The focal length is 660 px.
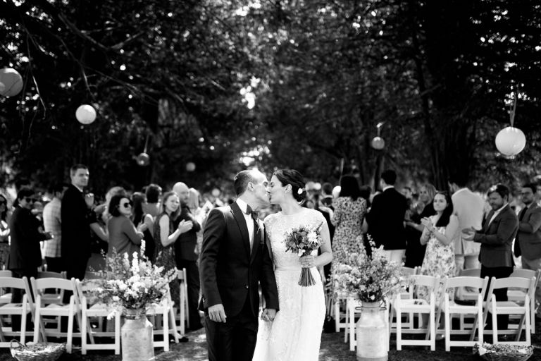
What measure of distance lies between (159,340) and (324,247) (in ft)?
12.8

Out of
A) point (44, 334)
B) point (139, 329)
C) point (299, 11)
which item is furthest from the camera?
point (299, 11)

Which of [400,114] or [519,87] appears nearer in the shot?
[519,87]

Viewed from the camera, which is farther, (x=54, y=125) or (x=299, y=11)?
(x=299, y=11)

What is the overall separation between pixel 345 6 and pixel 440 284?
10162mm

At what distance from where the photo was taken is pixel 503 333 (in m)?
8.25

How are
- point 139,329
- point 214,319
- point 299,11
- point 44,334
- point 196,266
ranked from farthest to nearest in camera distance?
1. point 299,11
2. point 196,266
3. point 44,334
4. point 139,329
5. point 214,319

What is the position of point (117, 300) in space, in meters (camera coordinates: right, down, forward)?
(-1.52, 1.20, 6.54)

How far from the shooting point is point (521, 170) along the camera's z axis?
2067cm

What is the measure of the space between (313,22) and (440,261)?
11.0m

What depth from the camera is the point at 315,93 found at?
23.3 metres

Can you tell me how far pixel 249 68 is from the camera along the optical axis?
683 inches

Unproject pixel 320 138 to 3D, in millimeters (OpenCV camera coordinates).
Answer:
(2369, -1971, 30812)

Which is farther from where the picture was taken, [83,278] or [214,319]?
[83,278]

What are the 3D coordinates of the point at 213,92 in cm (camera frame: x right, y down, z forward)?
(-168, -260, 1939)

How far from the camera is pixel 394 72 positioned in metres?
16.8

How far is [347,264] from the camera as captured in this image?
736 cm

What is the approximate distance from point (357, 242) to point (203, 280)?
5.04 metres

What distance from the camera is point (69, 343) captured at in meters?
7.65

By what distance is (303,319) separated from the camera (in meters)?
5.76

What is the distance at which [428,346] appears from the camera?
8.05 meters

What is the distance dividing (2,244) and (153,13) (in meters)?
6.88

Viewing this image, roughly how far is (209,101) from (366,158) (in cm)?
1029
